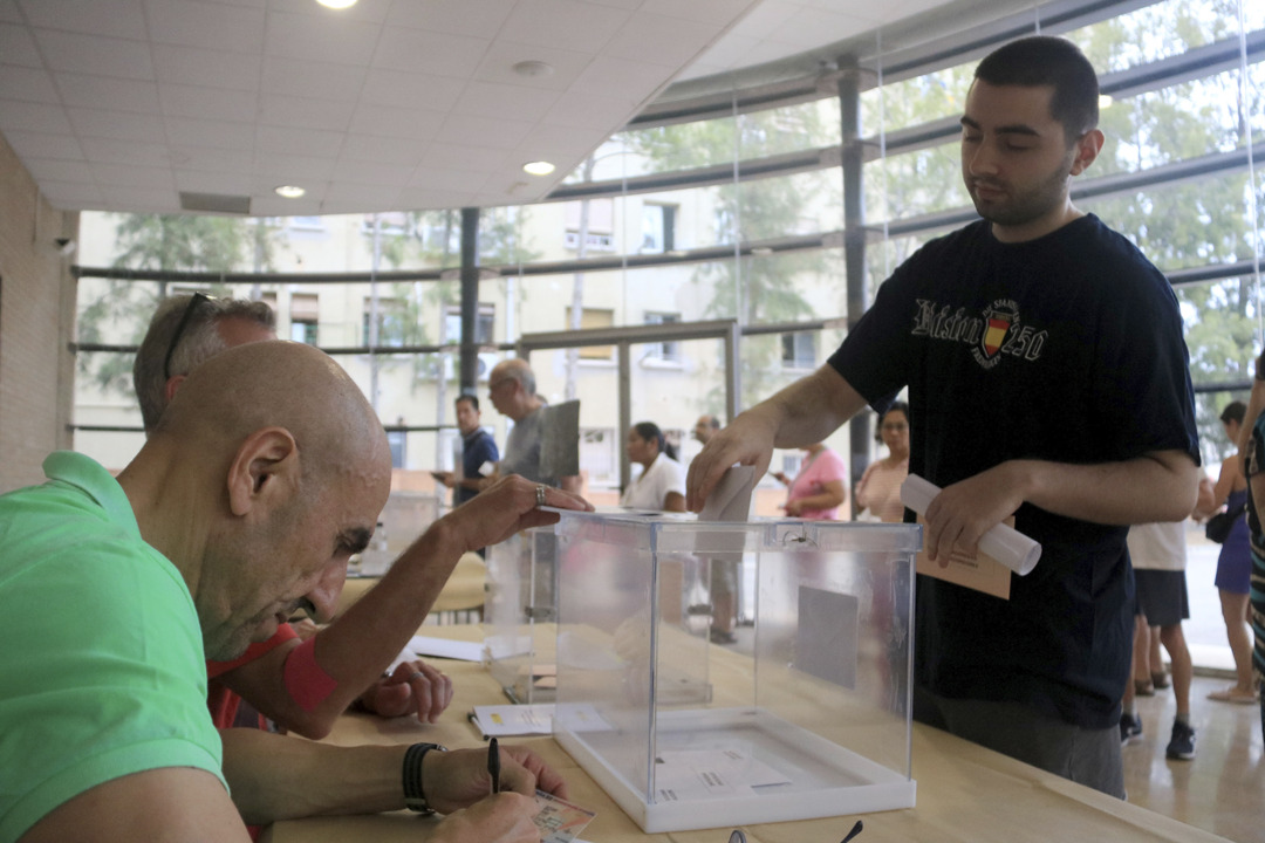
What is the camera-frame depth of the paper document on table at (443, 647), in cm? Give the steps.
Edges: (409, 644), (485, 653)
True span parallel to the image plane ≈ 16.6 cm
Span in pixels = √((485 - 409)² + (653 - 644)²) = 77 px
Focal length ≈ 950 px
Distance from the camera = focal length · true span / span in pixels = 950 · 16.6 / 77 = 204.8 cm
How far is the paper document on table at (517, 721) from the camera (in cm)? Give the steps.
Edges: (470, 720), (553, 716)
True span parallel to the image plane ≈ 12.4 cm
Span in pixels = √((553 - 470)² + (720 - 716)²) = 83 px
Distance from the camera = focal length · true span / span in pixels = 950 · 12.4 / 83 = 141.9 cm
